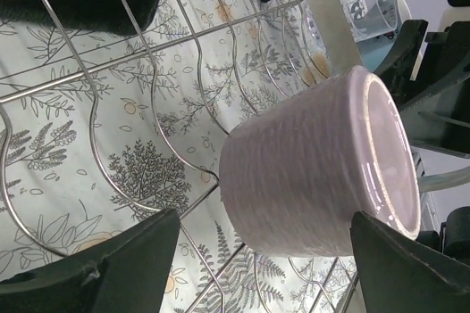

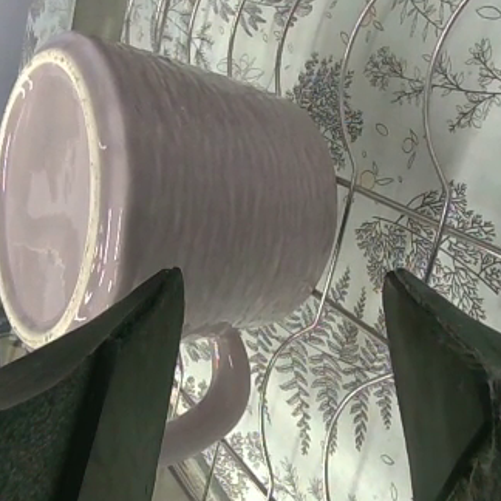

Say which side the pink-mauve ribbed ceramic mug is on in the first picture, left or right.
right
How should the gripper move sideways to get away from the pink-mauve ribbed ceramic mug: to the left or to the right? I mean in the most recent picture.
right
